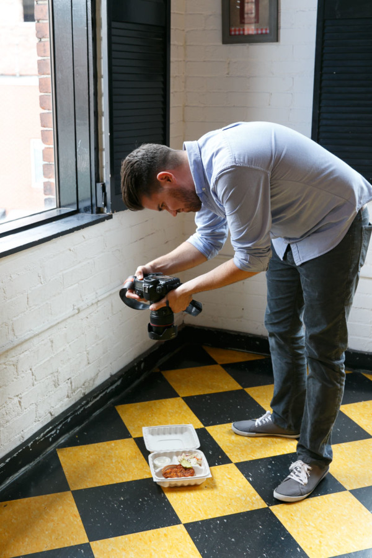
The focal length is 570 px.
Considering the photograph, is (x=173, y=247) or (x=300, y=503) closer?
(x=300, y=503)

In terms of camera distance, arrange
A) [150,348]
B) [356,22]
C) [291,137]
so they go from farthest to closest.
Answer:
[150,348] > [356,22] > [291,137]

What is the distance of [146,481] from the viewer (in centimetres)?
224

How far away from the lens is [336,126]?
111 inches

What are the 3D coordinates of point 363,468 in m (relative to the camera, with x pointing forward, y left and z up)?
(2.35, -0.73, -0.78)

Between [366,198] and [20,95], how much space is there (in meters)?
1.38

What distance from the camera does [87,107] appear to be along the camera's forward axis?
2.41 m

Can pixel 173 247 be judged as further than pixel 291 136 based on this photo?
Yes

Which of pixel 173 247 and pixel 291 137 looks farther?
pixel 173 247

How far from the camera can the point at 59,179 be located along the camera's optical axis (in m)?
2.52

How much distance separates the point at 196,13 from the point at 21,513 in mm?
2536

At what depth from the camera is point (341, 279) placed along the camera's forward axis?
1974 millimetres

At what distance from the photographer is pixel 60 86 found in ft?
7.95

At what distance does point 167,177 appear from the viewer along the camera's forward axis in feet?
5.82

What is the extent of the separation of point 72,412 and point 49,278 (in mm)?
652

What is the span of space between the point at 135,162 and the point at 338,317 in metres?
0.89

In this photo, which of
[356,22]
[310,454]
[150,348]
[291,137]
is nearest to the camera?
[291,137]

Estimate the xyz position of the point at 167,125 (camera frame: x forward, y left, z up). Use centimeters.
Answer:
(293, 10, 79)

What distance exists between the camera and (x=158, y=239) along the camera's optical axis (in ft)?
10.2

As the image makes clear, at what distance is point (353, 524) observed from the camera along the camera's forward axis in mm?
2031

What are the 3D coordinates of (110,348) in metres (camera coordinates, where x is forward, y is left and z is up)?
(2.80, 0.37, -0.34)

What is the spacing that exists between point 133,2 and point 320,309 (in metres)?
1.57

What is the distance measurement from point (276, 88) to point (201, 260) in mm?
1261
